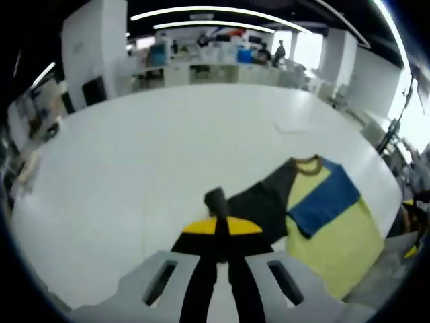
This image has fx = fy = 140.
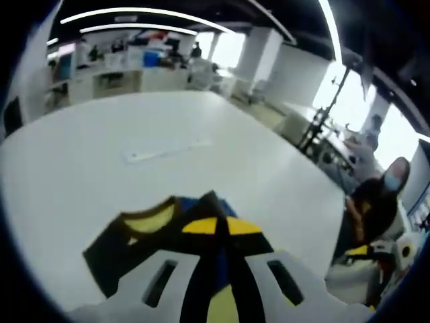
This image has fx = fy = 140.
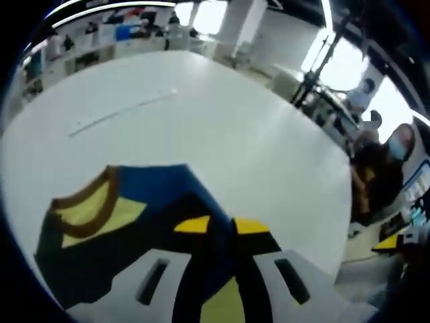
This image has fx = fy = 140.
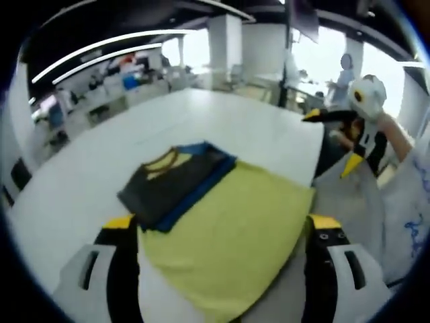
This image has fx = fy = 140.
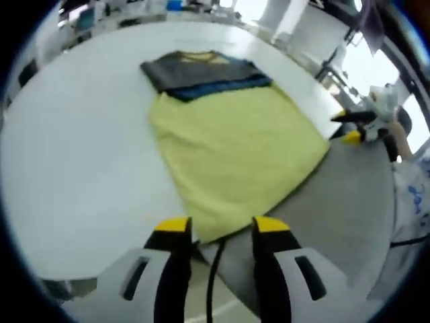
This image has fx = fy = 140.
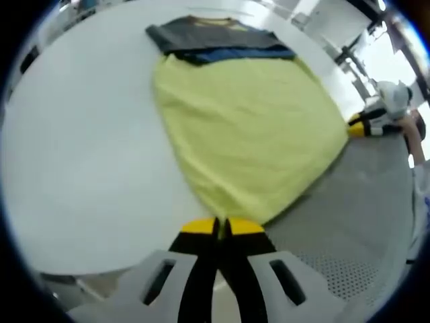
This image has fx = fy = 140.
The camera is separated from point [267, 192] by 0.141 meters.
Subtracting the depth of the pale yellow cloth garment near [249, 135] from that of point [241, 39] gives 0.065 meters.
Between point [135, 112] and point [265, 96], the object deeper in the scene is point [265, 96].
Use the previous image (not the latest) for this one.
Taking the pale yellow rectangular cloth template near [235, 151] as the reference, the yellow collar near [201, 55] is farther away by 0.132 meters.
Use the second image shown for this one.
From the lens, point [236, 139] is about 0.583 meters away.
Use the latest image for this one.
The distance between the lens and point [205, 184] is 0.128 meters.
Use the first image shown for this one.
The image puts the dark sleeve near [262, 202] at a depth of 0.300 meters.
